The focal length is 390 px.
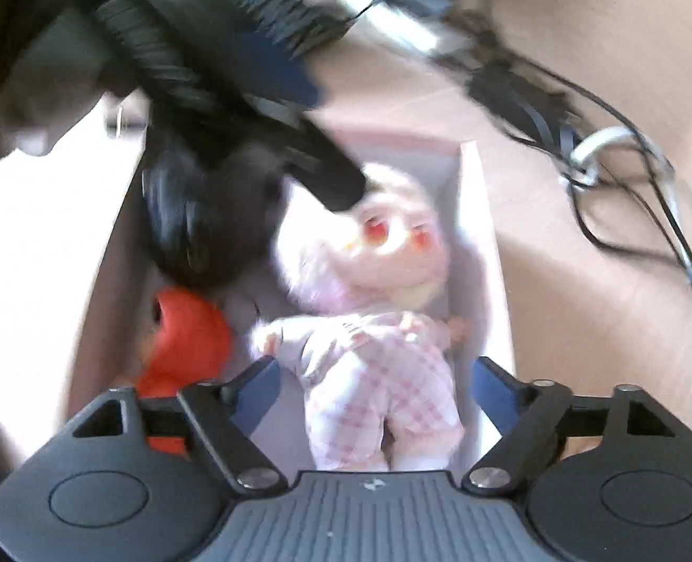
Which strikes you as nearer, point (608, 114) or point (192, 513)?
point (192, 513)

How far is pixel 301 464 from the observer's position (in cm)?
20.2

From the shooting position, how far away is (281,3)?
36.2 centimetres

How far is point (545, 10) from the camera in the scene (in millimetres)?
309

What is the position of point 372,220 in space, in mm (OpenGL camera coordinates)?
(13, 31, -198)

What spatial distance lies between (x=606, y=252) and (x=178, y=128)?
0.342 meters

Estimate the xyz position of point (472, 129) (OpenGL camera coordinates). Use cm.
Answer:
(12.1, 14.6, -34.9)

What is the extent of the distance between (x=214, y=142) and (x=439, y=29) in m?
0.397

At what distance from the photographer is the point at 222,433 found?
0.235ft

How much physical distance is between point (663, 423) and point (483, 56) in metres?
0.466

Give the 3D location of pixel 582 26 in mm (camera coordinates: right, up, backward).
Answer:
(236, 260, -286)

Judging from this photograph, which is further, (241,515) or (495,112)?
(495,112)

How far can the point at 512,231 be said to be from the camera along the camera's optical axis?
0.969ft

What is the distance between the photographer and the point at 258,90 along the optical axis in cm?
11.4

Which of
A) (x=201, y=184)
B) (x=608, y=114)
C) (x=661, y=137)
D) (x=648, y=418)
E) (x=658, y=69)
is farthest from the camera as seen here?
(x=608, y=114)

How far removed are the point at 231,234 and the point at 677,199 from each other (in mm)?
410

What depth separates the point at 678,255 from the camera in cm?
28.5

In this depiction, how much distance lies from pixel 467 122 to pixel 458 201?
0.498 feet

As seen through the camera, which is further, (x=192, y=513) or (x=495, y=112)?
(x=495, y=112)

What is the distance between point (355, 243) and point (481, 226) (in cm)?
7.7

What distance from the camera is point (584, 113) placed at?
340 millimetres

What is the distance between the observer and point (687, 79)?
222 mm

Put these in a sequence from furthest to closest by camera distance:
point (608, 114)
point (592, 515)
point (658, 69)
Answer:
1. point (608, 114)
2. point (658, 69)
3. point (592, 515)
